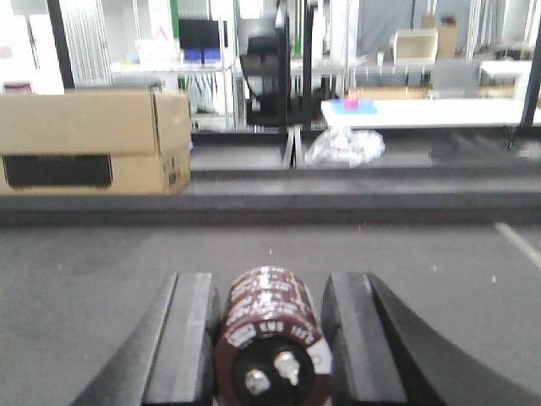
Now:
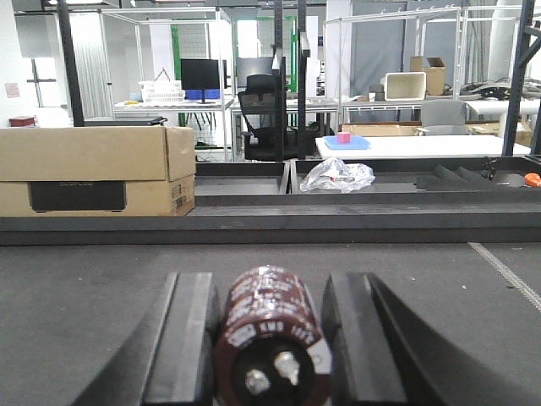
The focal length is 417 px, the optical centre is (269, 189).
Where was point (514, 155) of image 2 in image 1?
[534, 123]
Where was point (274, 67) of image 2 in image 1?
[277, 26]
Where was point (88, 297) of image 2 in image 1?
[68, 288]
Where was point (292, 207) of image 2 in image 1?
[297, 182]
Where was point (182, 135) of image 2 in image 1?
[173, 103]
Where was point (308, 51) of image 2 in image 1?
[315, 6]
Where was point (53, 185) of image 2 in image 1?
[30, 160]
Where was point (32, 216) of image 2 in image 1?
[9, 194]
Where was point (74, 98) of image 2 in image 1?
[63, 61]
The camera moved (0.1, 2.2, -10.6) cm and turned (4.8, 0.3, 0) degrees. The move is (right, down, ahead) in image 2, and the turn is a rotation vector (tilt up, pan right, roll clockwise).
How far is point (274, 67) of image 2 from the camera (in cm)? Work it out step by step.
In image 1: (277, 26)
Lens distortion: small
Without the rotation = (277, 26) rotated by (-4.8, -0.3, 0) degrees = (275, 65)
Disparity in y = 65 - 67 = -2 px, too small to triangulate
Estimated depth ~ 155.5 cm
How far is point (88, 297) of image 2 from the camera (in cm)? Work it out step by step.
In image 1: (68, 288)
Lens distortion: small
Without the rotation = (68, 288) rotated by (-4.8, -0.3, 0) degrees = (60, 326)
Disparity in y = 326 - 297 = 29 px
Pixels from centre = 326 - 189 = 137 px
Depth = (focal length * move down - pixels from centre * move ahead) / disparity = (417 * 2.2 - 137 * (-10.6)) / 29 = (917.4 - (-1452.2)) / 29 = 2369.6 / 29 = 81.7 cm
